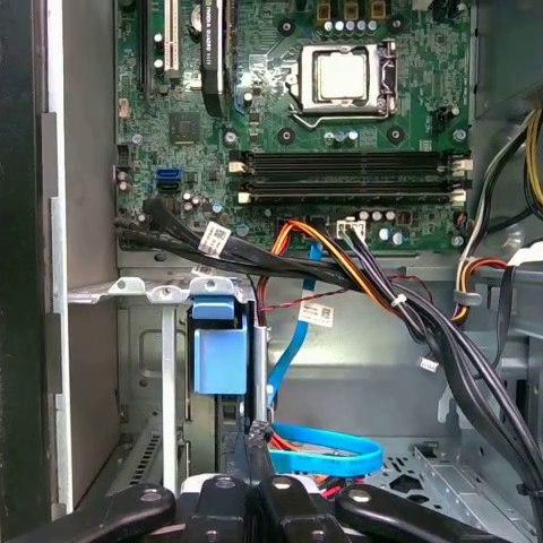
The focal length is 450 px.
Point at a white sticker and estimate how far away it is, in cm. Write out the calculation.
Position in the image: (215, 236)
Edge pixels: (207, 253), (221, 225)
Span in the image = √((221 − 207)² + (253 − 225)²) = 31 px
Physical span ≈ 1.8 cm
Distance = focal length × physical span / span in the image = 450 × 1.8 / 31 = 26.1 cm
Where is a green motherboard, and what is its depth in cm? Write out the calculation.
Position in the image: (364, 146)
Edge pixels: (118, 126), (468, 126)
Span in the image = 468 − 118 = 350 px
Physical span ≈ 24.2 cm
Distance = focal length × physical span / span in the image = 450 × 24.2 / 350 = 31.1 cm
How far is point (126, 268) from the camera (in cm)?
33.1
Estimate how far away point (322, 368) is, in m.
0.337
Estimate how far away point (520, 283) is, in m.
0.247
